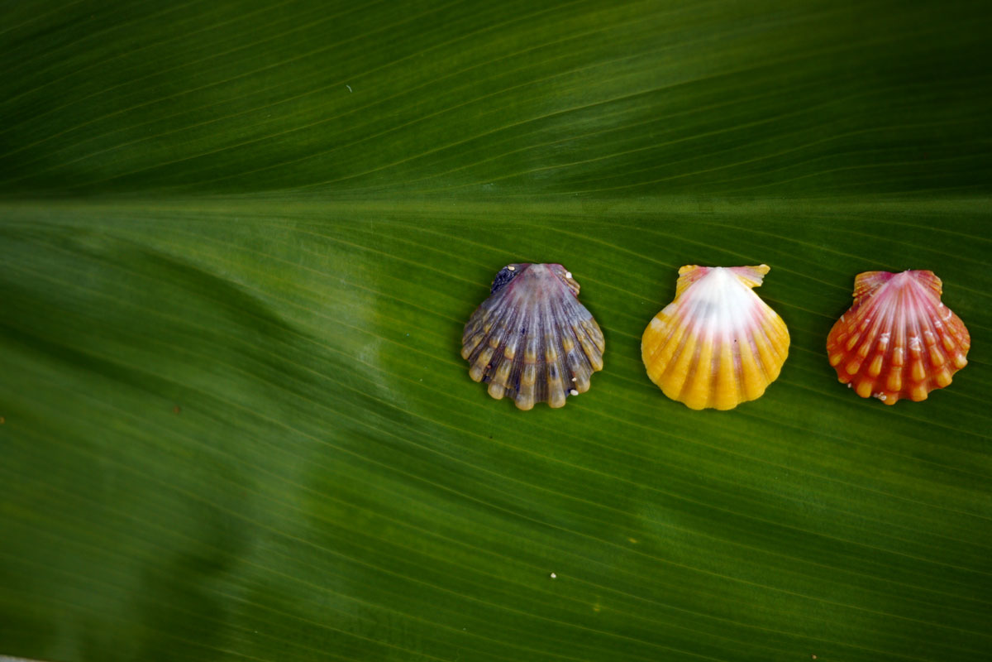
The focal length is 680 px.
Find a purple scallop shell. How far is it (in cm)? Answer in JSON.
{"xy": [532, 337], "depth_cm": 11.7}
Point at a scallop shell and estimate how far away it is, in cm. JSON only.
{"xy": [715, 338], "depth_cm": 11.4}
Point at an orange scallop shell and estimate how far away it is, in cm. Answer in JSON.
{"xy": [898, 338], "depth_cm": 11.2}
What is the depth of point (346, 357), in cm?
11.7
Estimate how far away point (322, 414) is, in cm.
11.8
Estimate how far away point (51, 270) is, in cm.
11.7
